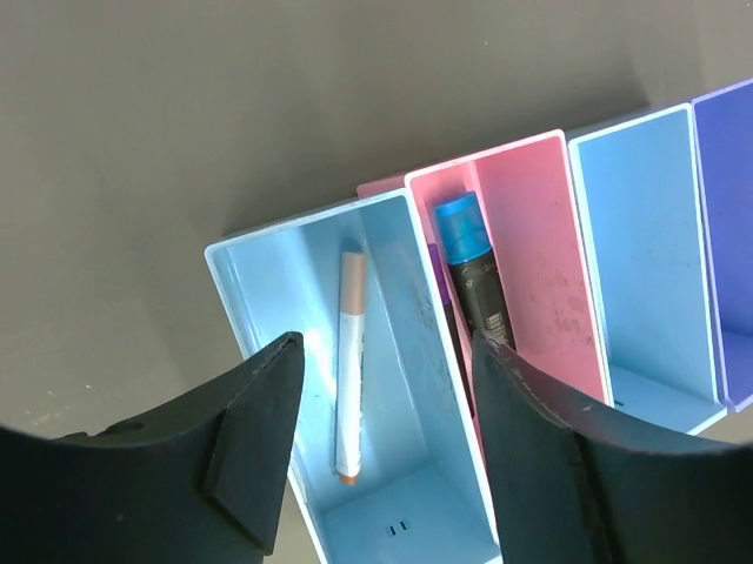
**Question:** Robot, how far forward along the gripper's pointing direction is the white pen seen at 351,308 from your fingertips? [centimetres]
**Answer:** Approx. 5.7 centimetres

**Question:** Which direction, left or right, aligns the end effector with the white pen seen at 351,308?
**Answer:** Left

